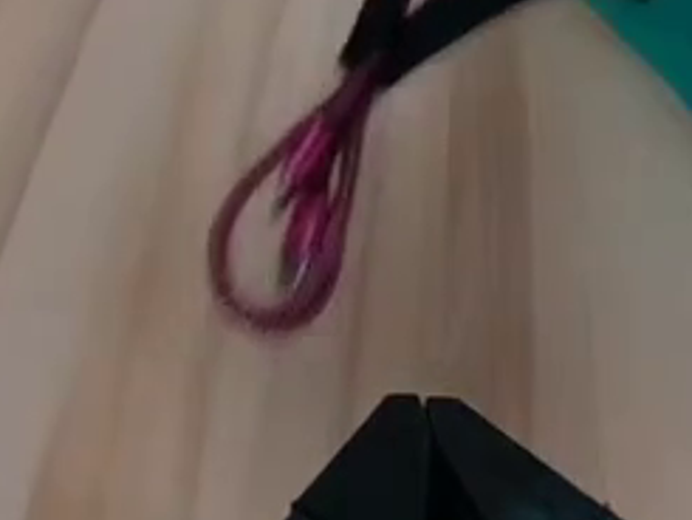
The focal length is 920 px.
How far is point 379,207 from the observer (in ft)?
0.895

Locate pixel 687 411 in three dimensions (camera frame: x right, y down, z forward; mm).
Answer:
(98, 43, 258)

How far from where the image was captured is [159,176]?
25.9cm

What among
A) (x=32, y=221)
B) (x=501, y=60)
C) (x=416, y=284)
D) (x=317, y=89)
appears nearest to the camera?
(x=32, y=221)

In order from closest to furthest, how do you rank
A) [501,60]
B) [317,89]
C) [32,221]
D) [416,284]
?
[32,221]
[416,284]
[317,89]
[501,60]

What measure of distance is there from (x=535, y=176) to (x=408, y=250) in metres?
0.059

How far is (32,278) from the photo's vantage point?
9.04 inches

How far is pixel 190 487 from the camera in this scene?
0.685ft

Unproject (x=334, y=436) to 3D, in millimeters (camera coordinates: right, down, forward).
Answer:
(-3, 44, 225)

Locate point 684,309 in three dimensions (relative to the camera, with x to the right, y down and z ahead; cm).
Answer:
(10.5, 1.5, 28.1)

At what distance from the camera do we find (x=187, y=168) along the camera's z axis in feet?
0.864

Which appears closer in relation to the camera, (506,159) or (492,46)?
(506,159)

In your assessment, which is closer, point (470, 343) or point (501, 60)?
point (470, 343)

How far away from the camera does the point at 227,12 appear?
1.004ft

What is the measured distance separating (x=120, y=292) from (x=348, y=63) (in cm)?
8.6

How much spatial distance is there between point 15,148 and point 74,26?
5.3 centimetres

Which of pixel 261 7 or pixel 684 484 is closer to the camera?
pixel 684 484

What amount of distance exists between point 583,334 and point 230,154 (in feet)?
0.380

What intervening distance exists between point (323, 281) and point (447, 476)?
0.169 metres

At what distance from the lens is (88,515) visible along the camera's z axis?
0.653 ft

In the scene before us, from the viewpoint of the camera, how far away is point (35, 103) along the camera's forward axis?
263mm

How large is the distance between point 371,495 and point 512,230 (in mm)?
213

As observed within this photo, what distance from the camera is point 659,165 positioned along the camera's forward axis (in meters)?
0.318
